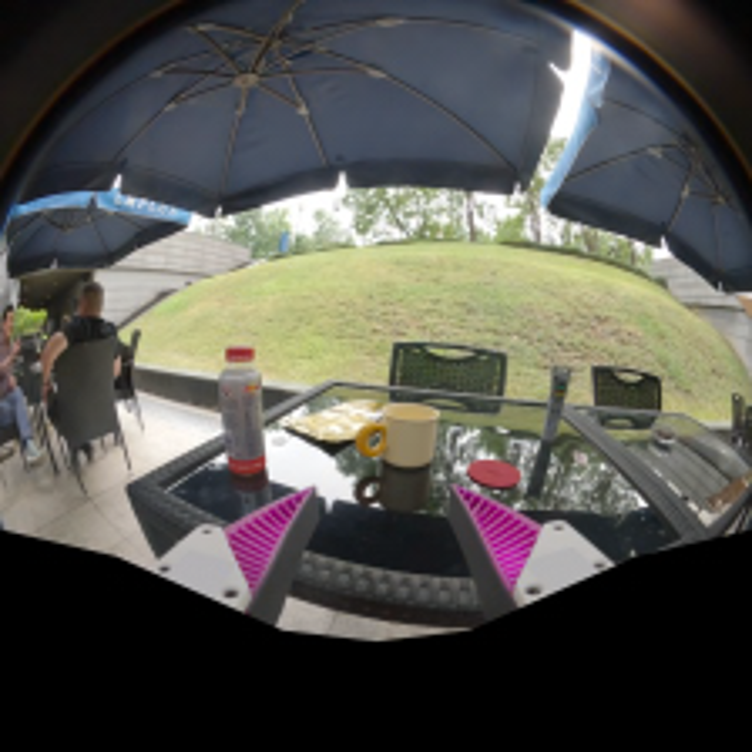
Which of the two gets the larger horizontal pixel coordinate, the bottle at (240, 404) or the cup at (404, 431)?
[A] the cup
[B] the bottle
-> A
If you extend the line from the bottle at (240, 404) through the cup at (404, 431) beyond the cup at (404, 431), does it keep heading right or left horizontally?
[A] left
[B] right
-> B
